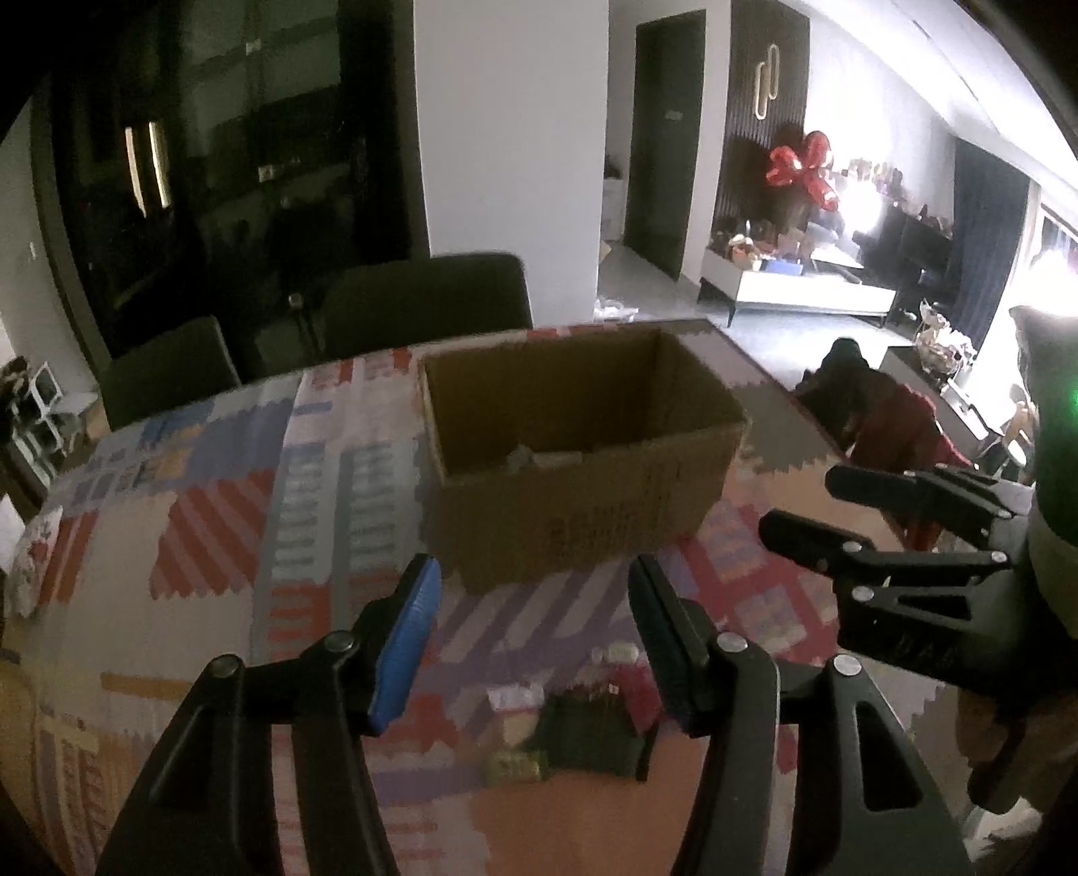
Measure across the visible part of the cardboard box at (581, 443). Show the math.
Physical size ≈ 20.2 cm
Endpoints: (564, 337), (601, 560)
Size in the image = √((601 − 564)² + (560 − 337)²) = 226 px
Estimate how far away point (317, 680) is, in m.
0.07
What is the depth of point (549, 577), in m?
0.36
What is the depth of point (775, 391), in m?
0.57
